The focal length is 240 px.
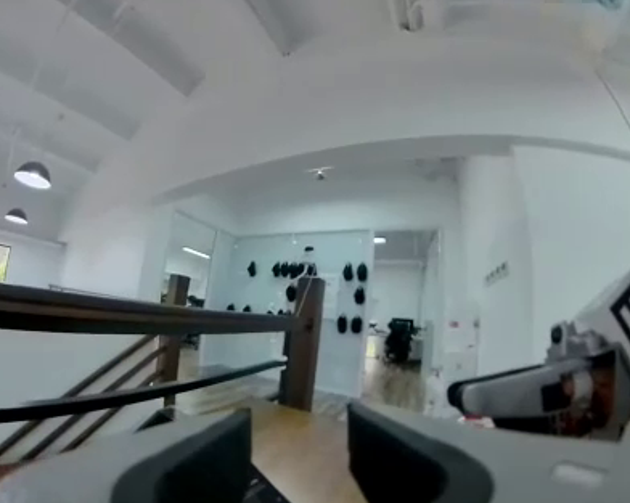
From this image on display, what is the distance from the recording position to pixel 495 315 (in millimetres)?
1647

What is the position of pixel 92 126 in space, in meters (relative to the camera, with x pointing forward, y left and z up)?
(3.011, 3.631, 2.291)

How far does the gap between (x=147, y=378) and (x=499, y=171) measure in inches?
134.77

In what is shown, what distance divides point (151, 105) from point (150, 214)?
1.782 m

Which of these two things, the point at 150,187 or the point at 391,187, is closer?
the point at 150,187

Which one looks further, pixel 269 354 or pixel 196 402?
pixel 269 354

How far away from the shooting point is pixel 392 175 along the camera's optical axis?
3.821 metres

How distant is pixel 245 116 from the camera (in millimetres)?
2282

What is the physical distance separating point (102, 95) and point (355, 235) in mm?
4514

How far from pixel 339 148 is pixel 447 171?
2670 millimetres

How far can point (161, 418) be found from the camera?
1.660 meters

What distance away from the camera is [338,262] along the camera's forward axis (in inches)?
148.63

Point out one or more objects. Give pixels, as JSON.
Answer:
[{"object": "phone", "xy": [259, 497]}]

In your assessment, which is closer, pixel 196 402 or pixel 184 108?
pixel 196 402

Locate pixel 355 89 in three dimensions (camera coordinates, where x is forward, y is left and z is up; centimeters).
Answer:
(184.0, -34.3, 132.2)

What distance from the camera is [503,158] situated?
1.534 metres

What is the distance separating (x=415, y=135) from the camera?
152.8 centimetres

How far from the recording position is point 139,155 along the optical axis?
3.188m
